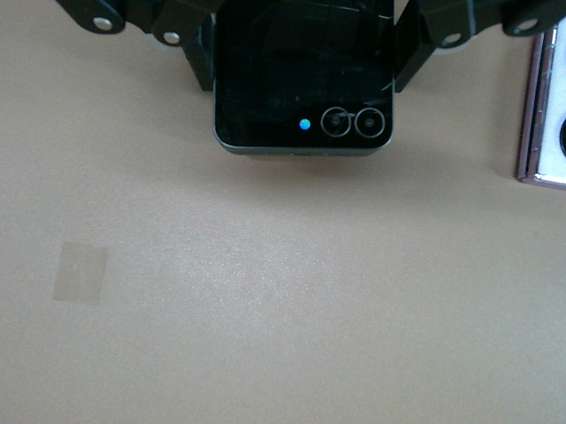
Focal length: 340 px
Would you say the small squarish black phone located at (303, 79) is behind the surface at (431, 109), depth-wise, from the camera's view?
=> No.
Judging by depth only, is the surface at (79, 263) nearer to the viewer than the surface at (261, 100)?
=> No.
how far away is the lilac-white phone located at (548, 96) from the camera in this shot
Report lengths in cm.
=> 16.7 cm.
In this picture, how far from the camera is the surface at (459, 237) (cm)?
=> 17.8 cm.
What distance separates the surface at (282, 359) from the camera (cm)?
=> 17.2 cm.
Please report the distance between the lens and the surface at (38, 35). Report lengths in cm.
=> 17.6 cm.
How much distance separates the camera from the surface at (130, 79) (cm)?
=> 17.7 cm.
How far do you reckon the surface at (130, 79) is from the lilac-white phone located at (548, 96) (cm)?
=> 21.0 cm.
